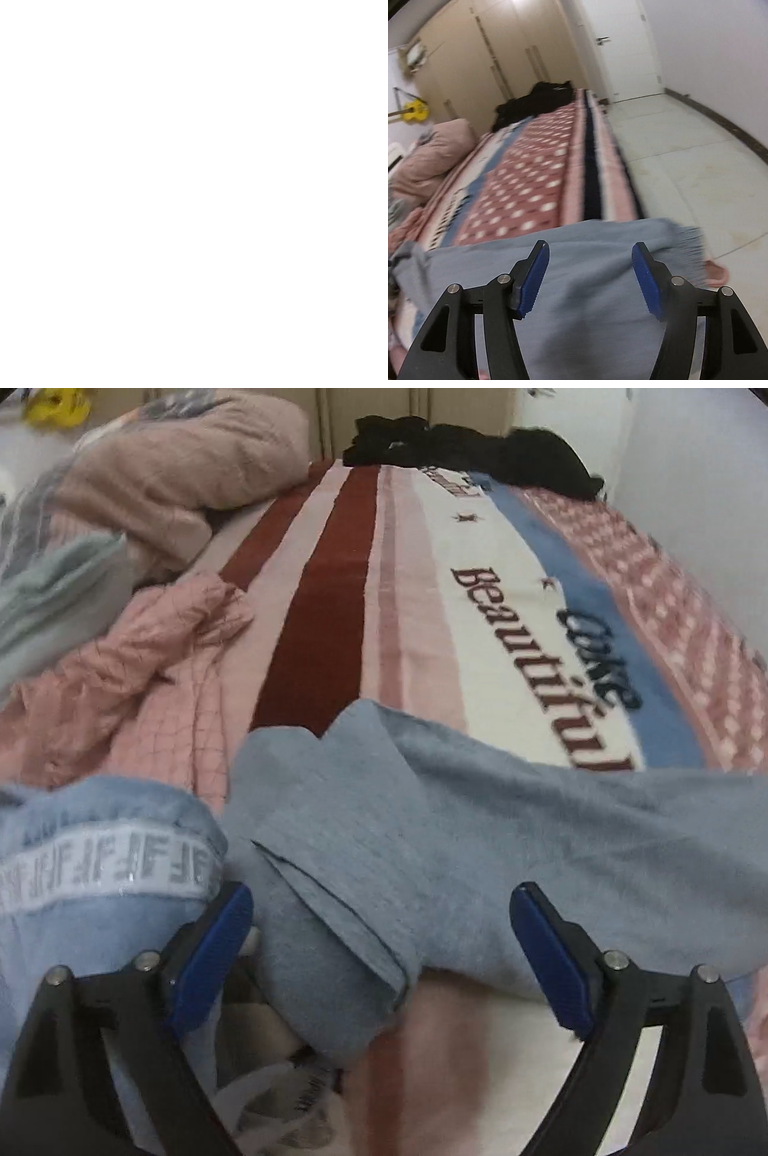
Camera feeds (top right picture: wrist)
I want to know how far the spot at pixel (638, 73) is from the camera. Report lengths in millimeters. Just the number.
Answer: 2071
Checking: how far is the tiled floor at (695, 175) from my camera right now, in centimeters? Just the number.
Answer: 89.1
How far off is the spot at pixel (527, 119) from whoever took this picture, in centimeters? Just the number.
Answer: 93.3
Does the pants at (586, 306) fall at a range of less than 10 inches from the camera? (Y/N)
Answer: Y
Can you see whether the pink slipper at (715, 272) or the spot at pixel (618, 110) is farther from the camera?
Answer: spot at pixel (618, 110)
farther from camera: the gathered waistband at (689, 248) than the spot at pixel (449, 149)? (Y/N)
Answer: N
